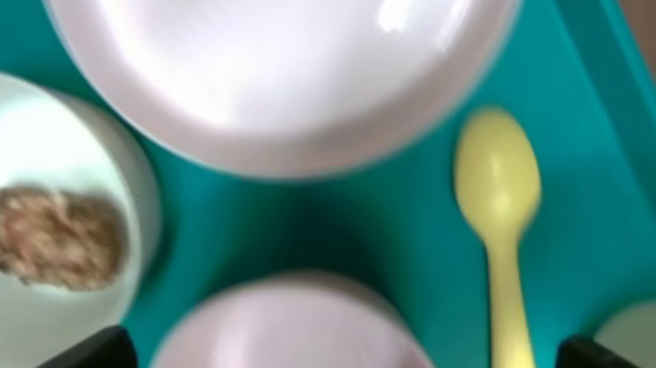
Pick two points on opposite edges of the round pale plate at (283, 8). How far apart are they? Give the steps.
Actual span ≈ 17.1 cm
Edge pixels: (57, 28), (508, 28)
Span in the image = 508 - 57 = 451 px
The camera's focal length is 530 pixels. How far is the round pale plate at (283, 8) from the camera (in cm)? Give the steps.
Depth = focal length · actual span / span in the image = 530 · 17.1 / 451 = 20.1 cm
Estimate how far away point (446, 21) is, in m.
0.203
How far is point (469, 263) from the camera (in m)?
0.227
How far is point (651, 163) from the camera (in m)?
0.205
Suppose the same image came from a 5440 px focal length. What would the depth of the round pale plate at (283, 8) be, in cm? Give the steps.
Depth = focal length · actual span / span in the image = 5440 · 17.1 / 451 = 206.3 cm
